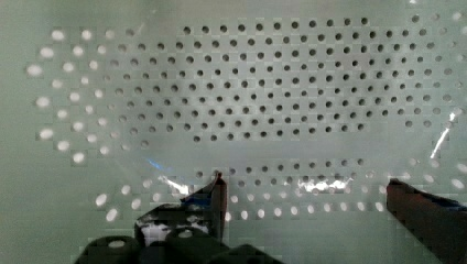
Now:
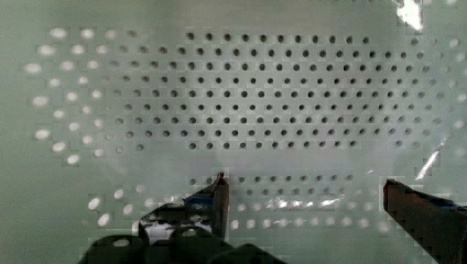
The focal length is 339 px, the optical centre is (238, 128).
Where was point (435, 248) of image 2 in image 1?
on the gripper
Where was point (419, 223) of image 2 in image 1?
on the gripper
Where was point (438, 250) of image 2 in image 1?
on the gripper
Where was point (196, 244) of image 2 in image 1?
on the gripper
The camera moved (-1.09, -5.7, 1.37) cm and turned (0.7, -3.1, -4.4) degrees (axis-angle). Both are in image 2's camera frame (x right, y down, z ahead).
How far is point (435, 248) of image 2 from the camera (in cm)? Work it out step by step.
Match in image 1: it moves with the camera, so can't triangulate
Estimated depth ≈ 12.8 cm
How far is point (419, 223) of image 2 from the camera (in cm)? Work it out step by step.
Match in image 1: it moves with the camera, so can't triangulate
Estimated depth ≈ 14.1 cm
